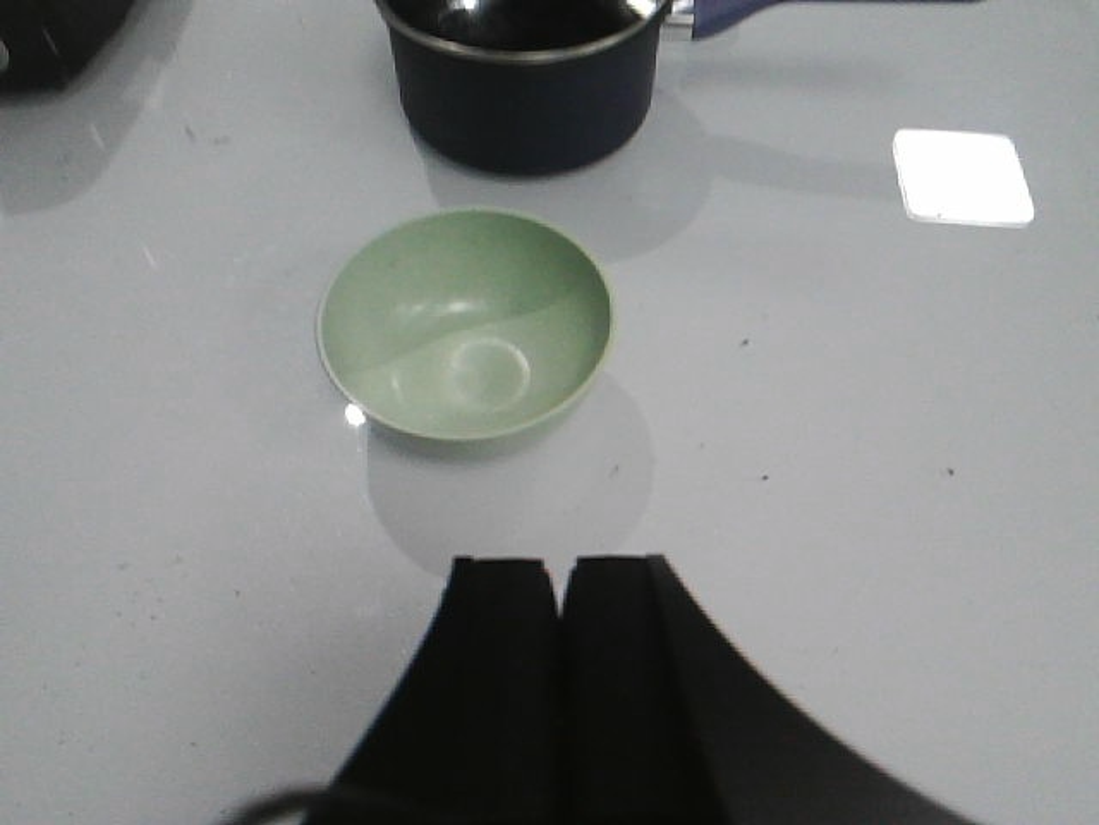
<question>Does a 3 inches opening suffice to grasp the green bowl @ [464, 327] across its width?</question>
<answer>no</answer>
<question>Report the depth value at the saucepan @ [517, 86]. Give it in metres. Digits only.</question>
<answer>0.454</answer>
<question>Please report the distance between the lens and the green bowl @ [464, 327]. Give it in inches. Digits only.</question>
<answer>17.9</answer>
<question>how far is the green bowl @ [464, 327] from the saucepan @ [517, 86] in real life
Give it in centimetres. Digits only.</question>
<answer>13.1</answer>
